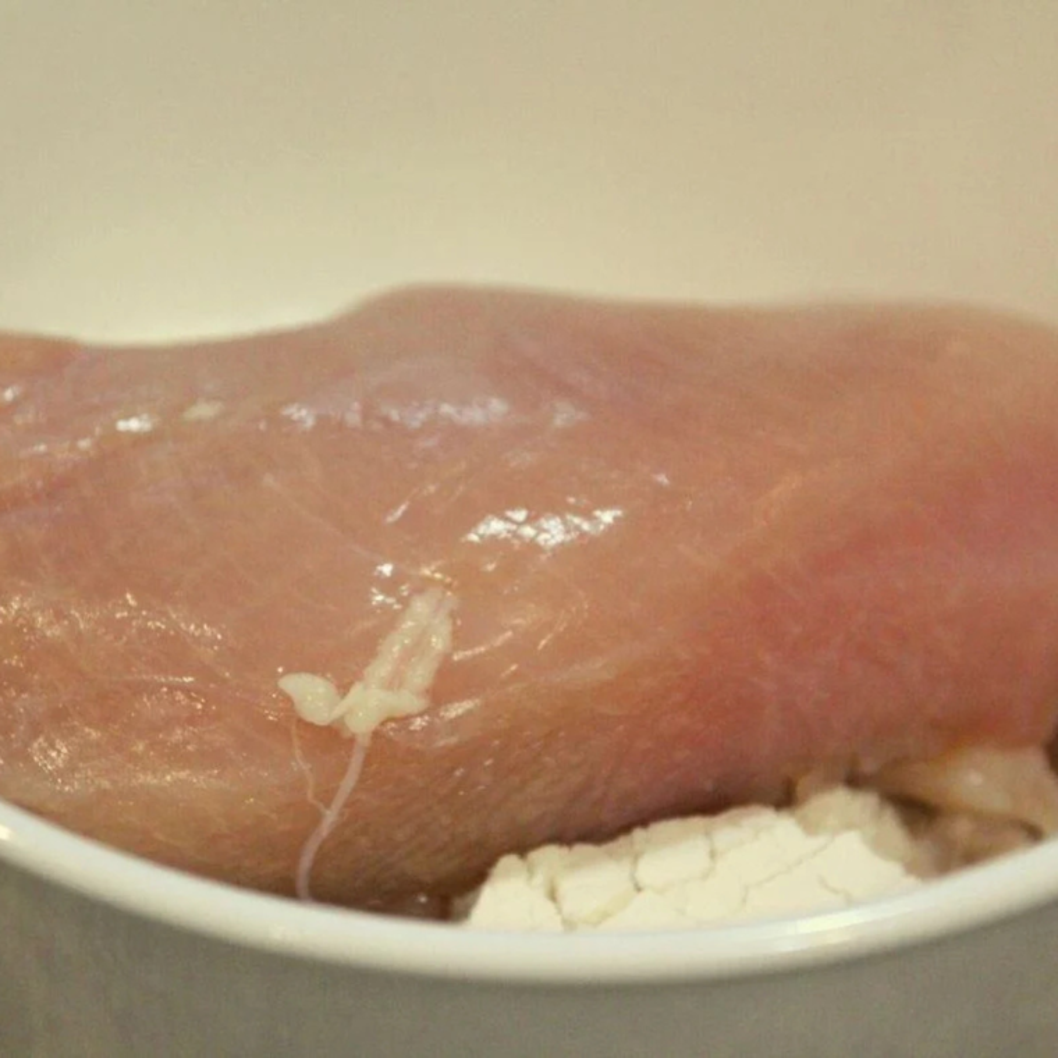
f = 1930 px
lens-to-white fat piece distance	24.1 cm.
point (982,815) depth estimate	25.9 cm.
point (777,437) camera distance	26.0 cm.
